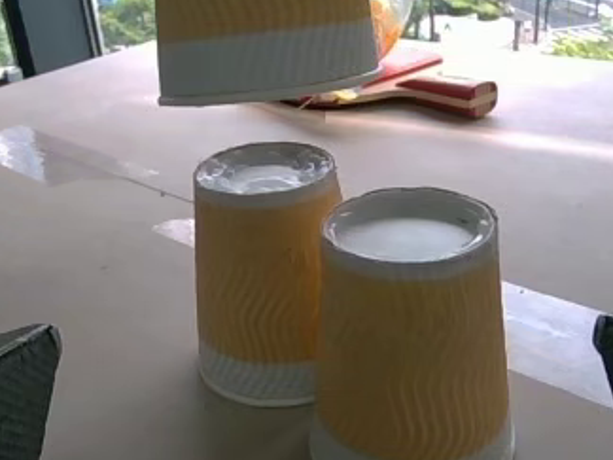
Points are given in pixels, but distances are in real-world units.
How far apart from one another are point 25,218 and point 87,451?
23.7 cm

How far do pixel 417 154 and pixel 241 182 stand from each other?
0.259 metres

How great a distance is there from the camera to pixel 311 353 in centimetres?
28.0

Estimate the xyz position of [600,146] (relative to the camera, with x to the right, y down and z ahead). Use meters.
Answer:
(0.189, -0.053, 0.501)

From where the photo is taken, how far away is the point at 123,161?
1.788ft

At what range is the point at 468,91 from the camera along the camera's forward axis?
570mm

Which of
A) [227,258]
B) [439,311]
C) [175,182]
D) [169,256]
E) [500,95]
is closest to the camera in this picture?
[439,311]

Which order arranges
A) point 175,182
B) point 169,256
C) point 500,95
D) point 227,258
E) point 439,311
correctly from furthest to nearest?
point 500,95 > point 175,182 > point 169,256 > point 227,258 > point 439,311

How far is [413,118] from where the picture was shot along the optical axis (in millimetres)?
591

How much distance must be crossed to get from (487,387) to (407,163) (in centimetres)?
28.1

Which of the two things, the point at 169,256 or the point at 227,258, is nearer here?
the point at 227,258

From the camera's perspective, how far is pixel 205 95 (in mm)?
244

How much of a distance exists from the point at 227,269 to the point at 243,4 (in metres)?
0.098

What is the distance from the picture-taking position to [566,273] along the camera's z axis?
0.355 m

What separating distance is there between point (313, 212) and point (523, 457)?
0.353 ft

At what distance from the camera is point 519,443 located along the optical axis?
25.2 cm

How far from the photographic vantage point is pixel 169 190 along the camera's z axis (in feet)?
1.599

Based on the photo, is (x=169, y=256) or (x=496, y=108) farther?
(x=496, y=108)

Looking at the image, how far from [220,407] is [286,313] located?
4.5 centimetres

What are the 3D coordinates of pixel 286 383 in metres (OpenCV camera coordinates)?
(-0.007, 0.058, 0.280)

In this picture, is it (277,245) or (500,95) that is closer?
(277,245)

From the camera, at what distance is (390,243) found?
22.8 cm

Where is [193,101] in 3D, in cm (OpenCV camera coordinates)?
(-3.7, -4.2, 24.8)
